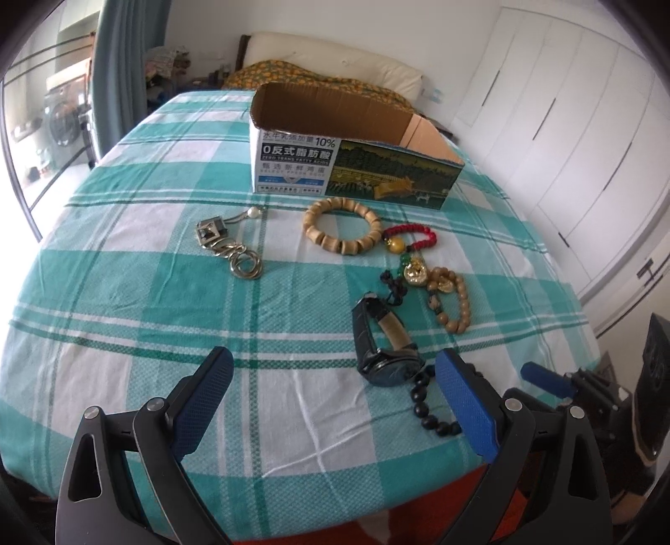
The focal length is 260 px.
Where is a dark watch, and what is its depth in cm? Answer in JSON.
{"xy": [382, 366], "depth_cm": 15.6}
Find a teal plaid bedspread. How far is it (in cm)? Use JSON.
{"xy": [122, 307], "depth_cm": 15.6}
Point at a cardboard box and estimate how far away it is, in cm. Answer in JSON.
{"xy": [317, 141], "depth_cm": 24.3}
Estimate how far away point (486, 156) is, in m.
2.01
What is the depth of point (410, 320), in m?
0.22
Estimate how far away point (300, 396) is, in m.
0.16
